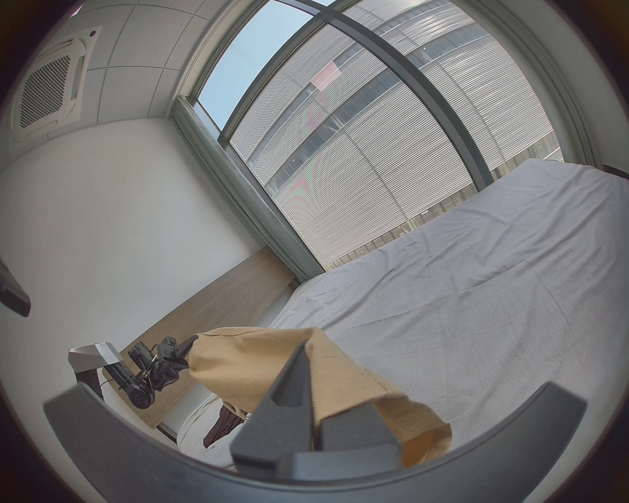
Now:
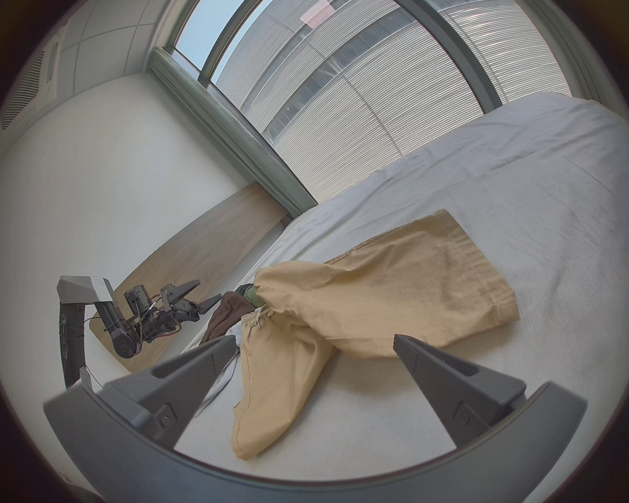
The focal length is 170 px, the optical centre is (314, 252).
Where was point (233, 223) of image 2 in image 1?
[245, 288]
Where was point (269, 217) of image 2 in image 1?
[278, 281]
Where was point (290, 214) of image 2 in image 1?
[297, 278]
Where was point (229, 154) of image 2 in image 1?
[244, 218]
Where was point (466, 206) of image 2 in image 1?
[447, 326]
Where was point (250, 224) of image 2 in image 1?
[261, 289]
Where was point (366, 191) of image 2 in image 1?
[371, 275]
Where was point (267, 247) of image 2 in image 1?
[275, 310]
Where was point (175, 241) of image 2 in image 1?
[191, 303]
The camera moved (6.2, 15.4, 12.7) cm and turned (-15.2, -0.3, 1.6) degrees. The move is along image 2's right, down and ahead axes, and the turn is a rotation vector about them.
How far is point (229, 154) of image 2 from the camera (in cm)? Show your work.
In image 1: (244, 218)
Lens distortion: too large to triangulate
Estimated depth ≈ 122.7 cm
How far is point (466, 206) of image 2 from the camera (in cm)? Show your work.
In image 1: (447, 326)
Lens distortion: too large to triangulate
Estimated depth ≈ 22.3 cm
